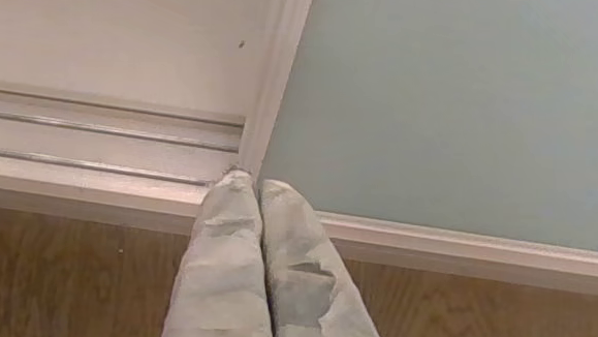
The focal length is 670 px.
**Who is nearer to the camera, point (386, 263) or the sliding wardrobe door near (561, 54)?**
the sliding wardrobe door near (561, 54)

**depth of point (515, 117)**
roughly 472 mm

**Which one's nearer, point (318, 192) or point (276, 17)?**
point (276, 17)

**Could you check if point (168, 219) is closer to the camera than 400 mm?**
no

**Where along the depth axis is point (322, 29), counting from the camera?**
roughly 393 mm

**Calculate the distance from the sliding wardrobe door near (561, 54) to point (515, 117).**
roughly 69 mm

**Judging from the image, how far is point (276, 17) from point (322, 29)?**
roughly 27 mm

